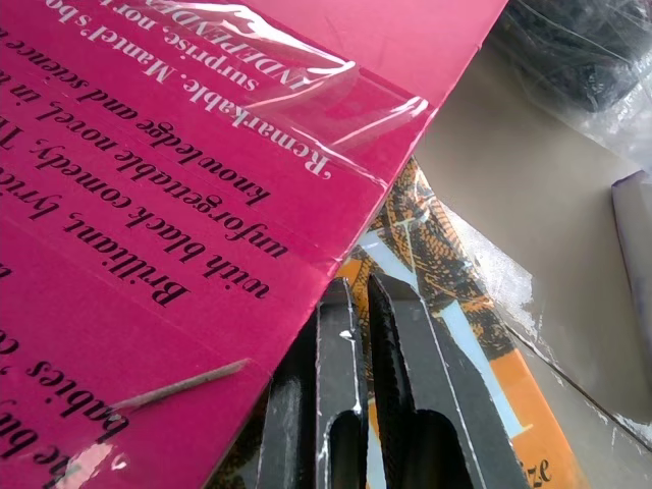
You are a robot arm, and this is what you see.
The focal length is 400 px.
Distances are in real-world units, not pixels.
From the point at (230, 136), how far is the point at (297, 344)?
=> About 46 mm, straight-line.
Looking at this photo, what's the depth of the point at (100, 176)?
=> About 78 mm.
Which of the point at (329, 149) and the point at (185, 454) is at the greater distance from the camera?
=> That would be the point at (329, 149).
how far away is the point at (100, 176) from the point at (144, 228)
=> About 15 mm.
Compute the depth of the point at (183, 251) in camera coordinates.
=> The camera is 74 mm from the point at (183, 251).
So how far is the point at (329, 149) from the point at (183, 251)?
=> Close to 37 mm.
